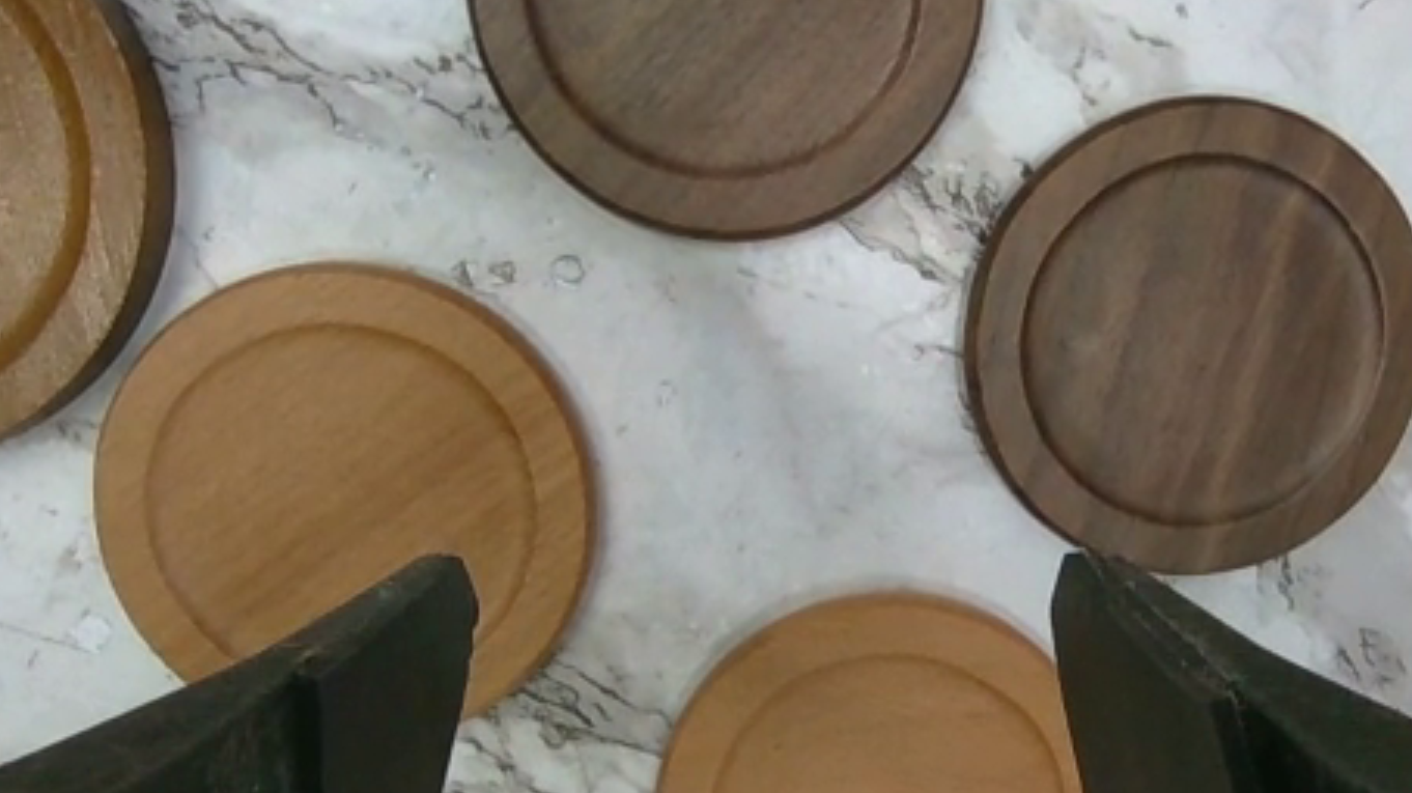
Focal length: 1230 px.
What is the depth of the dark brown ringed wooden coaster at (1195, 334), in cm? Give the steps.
True span ≈ 8.8 cm
Edge pixels: (987, 255), (1410, 411)
Apparent span = √((1410 − 987)² + (411 − 255)²) = 451 px
Depth = focal length × true span ÷ apparent span = 1230 × 8.8 ÷ 451 = 24.0 cm
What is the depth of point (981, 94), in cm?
22.4
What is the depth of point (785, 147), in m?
0.22
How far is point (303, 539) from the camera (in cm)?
22.4
